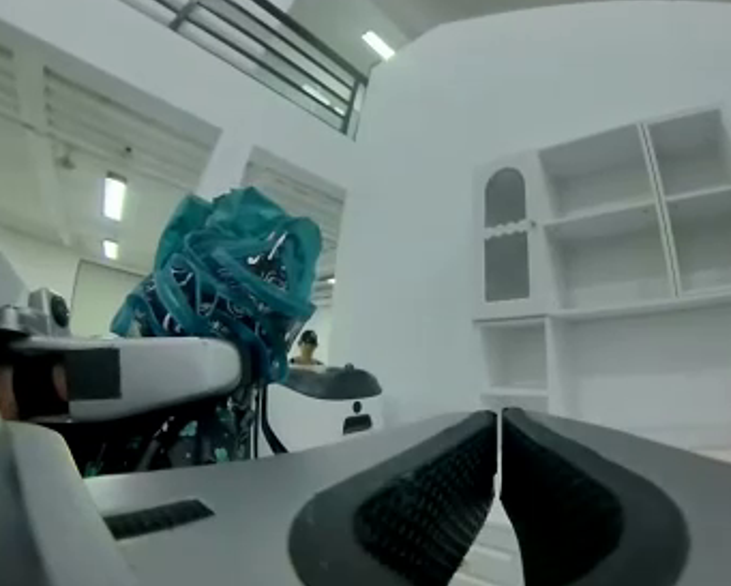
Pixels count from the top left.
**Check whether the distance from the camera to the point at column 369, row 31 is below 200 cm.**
no

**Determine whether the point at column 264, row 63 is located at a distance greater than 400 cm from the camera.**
no

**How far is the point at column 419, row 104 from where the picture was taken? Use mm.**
2109

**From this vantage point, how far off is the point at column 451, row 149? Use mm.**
1757

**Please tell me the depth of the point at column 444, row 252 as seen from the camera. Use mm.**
1662

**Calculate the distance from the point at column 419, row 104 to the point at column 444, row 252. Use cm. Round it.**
122

